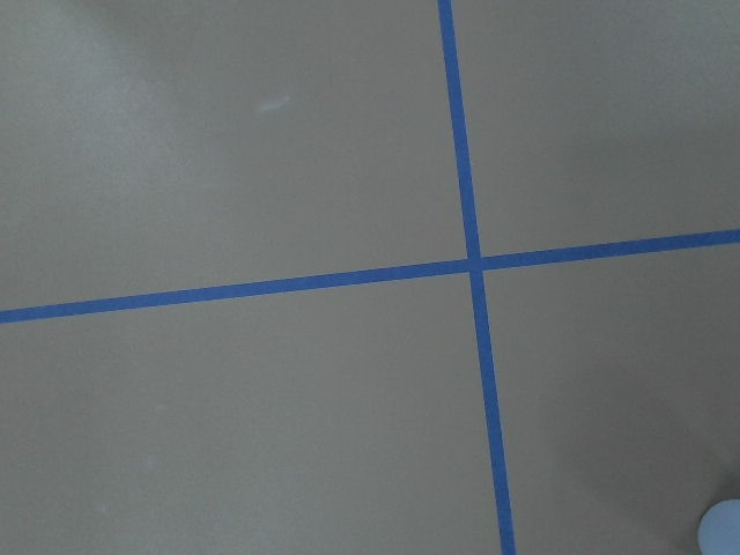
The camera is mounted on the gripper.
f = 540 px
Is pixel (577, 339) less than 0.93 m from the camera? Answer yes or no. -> yes
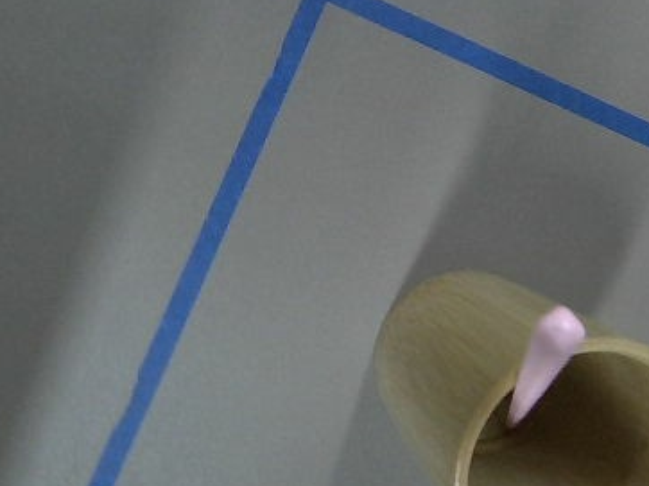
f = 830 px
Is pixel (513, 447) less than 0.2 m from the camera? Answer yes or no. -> no
